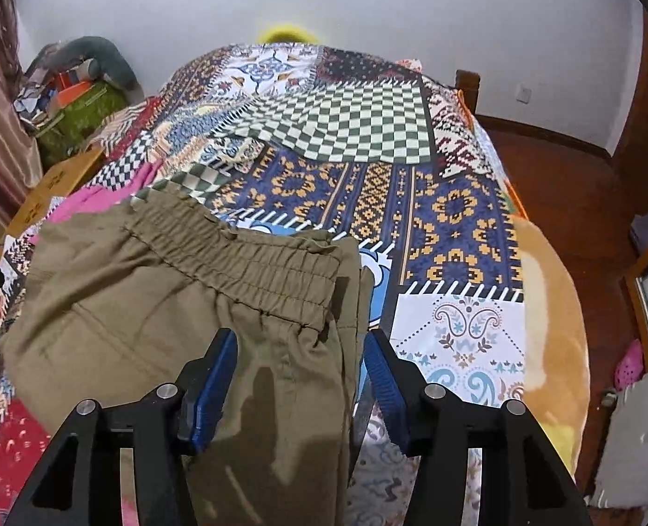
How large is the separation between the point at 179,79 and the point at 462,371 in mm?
733

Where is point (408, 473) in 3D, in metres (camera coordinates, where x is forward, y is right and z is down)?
(0.124, 0.050, 0.117)

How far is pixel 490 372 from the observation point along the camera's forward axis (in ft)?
0.498

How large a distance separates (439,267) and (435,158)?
14.5 centimetres

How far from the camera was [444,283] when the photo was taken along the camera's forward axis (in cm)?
19.5

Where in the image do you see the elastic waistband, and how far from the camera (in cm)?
(251, 264), 17.7 cm

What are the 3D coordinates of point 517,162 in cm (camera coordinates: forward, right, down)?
(115.4, 99.5, -50.7)

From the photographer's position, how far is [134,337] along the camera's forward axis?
0.422 feet

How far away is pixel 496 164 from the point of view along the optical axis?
0.427 meters

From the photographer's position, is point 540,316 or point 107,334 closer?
point 107,334

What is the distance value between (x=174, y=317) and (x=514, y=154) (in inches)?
63.90

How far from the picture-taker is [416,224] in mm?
236

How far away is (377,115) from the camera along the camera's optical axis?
0.340 metres

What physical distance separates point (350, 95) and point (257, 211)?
0.887ft

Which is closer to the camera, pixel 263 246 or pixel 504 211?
pixel 263 246

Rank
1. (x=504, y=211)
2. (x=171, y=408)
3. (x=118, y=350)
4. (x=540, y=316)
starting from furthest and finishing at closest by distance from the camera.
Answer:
(x=504, y=211) > (x=540, y=316) > (x=118, y=350) > (x=171, y=408)

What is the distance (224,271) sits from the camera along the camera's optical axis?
0.567ft

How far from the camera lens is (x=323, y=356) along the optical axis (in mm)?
149
